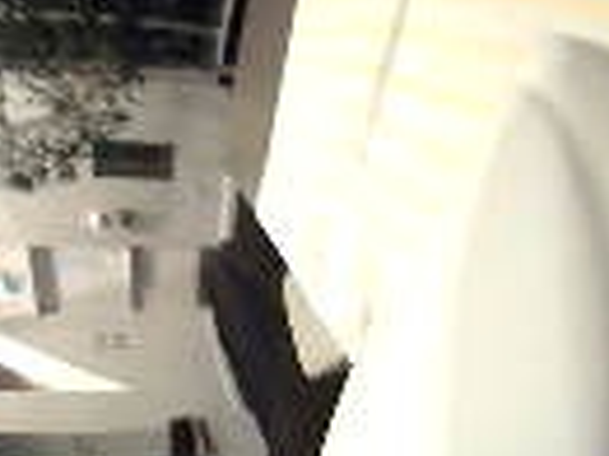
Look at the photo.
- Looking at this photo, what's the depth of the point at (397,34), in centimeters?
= 46
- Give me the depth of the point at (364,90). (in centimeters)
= 54
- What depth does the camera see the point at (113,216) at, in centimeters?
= 278
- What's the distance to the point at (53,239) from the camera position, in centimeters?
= 262
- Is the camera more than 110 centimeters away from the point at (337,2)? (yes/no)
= no
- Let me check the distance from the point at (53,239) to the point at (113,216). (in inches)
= 23
